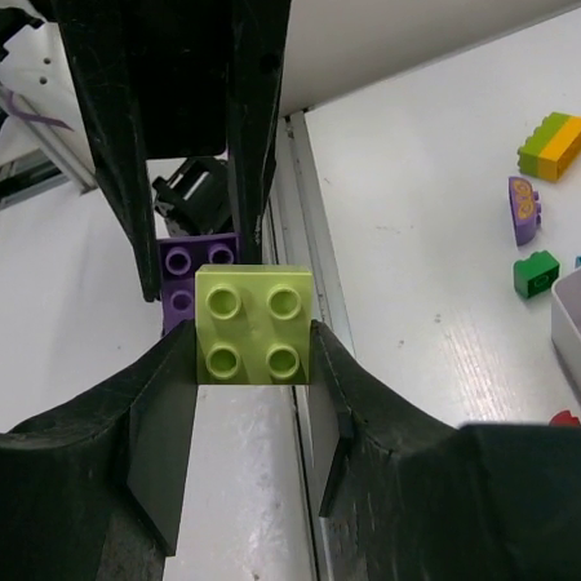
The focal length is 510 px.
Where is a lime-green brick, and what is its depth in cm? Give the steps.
Position in the image: (252, 306)
Opposite edges: (254, 266), (254, 384)
Apparent size = 384 − 266 = 118 px
Physical size ≈ 3.2 cm
Distance from the camera = focal length × physical size ÷ apparent size = 510 × 3.2 ÷ 118 = 13.8 cm
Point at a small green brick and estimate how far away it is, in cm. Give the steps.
Position in the image: (536, 274)
Opposite edges: (514, 283), (558, 263)
Apparent size = √((558 − 514)² + (283 − 263)²) = 48 px
Physical size ≈ 3.9 cm
Distance from the camera = focal length × physical size ÷ apparent size = 510 × 3.9 ÷ 48 = 41.4 cm
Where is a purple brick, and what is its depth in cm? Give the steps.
Position in the image: (524, 205)
Opposite edges: (521, 177), (530, 241)
Apparent size = √((530 − 521)² + (241 − 177)²) = 65 px
Physical size ≈ 6.4 cm
Distance from the camera = focal length × physical size ÷ apparent size = 510 × 6.4 ÷ 65 = 50.2 cm
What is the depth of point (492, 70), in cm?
64.4
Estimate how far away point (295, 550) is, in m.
0.397
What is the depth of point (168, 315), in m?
0.195
